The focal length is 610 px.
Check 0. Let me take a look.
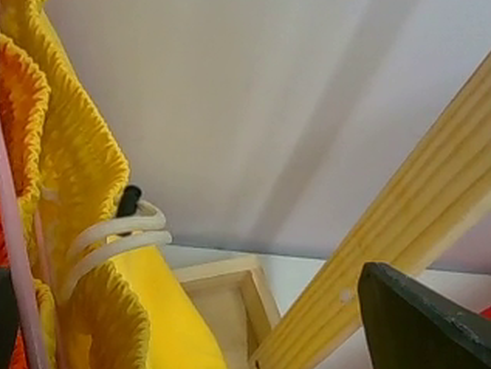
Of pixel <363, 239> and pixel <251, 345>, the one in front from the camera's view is pixel <363, 239>.
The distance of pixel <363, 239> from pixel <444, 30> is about seven inches.
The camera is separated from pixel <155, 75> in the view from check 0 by eighteen inches.
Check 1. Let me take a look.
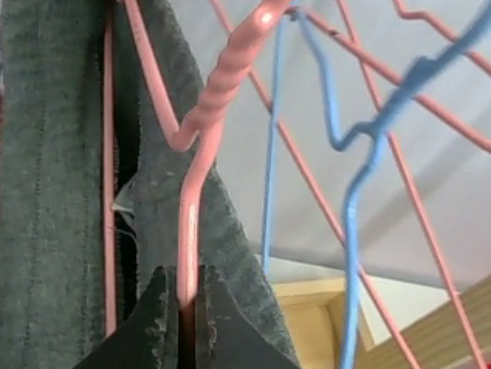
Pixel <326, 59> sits eighteen inches from the camera.
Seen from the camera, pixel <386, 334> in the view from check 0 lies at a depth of five inches.
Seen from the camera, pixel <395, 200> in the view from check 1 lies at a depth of twenty-five inches.
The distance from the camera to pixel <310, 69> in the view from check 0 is eighteen inches.
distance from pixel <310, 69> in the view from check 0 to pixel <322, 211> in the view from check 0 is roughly eight inches
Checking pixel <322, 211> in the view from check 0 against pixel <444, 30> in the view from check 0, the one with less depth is pixel <444, 30> in the view from check 0.
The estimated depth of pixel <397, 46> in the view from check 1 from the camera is eighteen inches.
